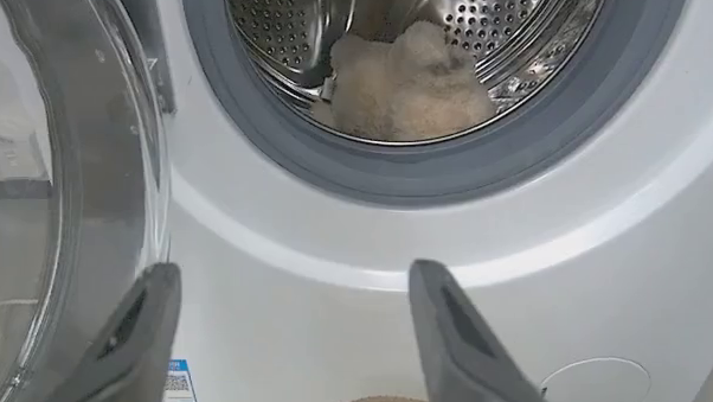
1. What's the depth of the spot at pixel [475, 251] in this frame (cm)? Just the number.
52.4
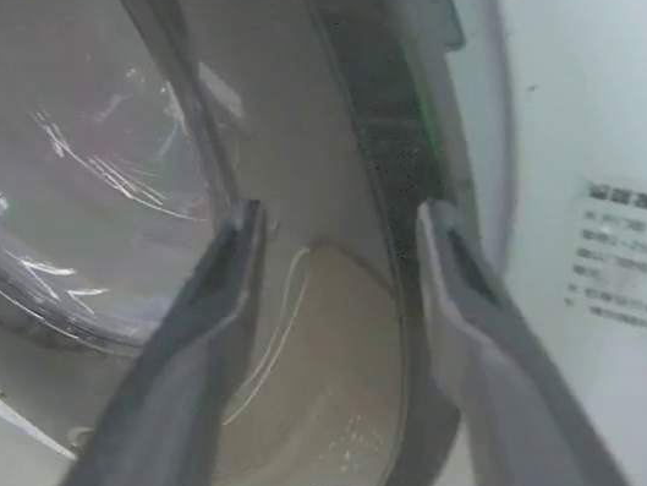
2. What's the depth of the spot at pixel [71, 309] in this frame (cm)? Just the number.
35.7
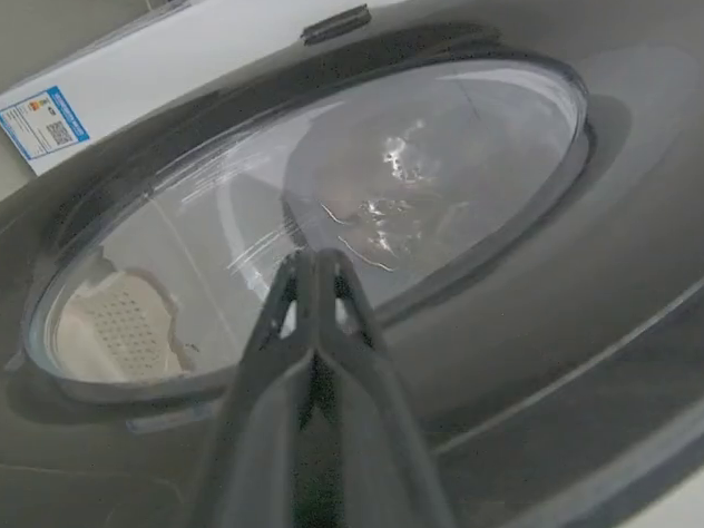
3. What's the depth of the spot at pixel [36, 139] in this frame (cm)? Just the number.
62.2
